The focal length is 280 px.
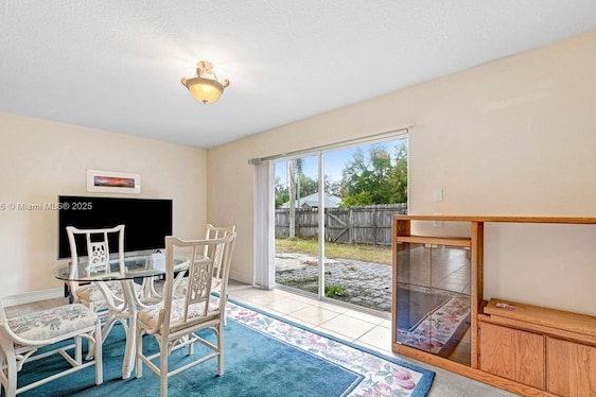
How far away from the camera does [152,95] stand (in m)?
3.04

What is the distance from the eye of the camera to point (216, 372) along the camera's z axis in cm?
204

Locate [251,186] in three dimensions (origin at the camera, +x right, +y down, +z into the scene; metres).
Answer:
(-0.76, -0.19, 4.56)

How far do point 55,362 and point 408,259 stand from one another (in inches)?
118

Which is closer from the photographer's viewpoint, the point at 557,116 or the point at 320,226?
the point at 557,116

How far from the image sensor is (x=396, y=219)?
8.04 ft

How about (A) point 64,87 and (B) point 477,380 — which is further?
(A) point 64,87

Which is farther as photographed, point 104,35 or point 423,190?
point 423,190

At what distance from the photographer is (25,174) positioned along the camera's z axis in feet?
11.9

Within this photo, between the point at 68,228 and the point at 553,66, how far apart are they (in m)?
4.63

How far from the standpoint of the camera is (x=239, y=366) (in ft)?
6.95

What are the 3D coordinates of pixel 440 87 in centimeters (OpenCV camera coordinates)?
(136, -105, 268)

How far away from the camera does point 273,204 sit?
4371 mm

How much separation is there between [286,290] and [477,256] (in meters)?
2.76

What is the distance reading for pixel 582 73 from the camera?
2.04m

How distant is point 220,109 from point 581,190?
353cm

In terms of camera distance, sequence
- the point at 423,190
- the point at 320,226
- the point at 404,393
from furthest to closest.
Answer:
the point at 320,226, the point at 423,190, the point at 404,393

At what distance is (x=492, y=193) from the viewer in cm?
237

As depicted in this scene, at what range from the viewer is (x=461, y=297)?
7.14 feet

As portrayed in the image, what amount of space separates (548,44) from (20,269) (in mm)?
6089

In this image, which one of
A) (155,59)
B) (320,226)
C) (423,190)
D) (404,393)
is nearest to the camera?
(404,393)

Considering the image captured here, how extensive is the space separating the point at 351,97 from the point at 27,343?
10.9ft

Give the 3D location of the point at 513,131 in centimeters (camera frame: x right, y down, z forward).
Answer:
(175, -54, 228)
